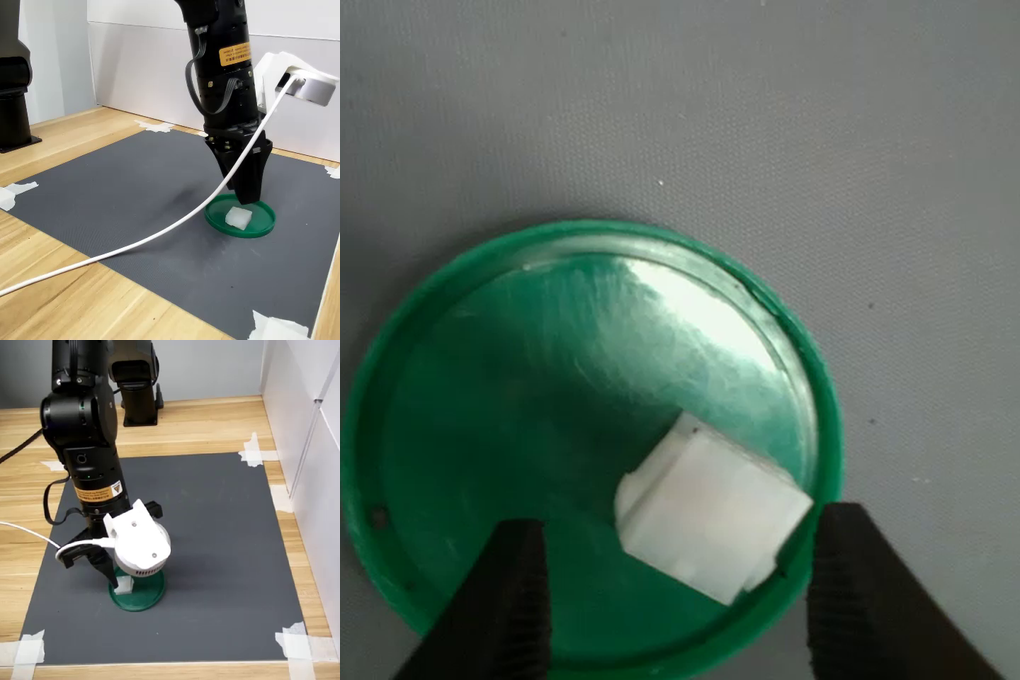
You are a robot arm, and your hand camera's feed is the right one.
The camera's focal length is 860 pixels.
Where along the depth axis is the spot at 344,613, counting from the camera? ~16.0cm
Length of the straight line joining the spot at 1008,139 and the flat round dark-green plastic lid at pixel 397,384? ~11.8cm
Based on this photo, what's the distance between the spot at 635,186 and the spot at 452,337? ~4.2cm
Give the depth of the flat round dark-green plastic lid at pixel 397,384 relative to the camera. ~15.1cm
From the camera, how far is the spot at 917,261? ~16.2cm
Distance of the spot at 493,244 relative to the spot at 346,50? ~3.9cm
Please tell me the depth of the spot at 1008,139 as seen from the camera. ~15.9cm
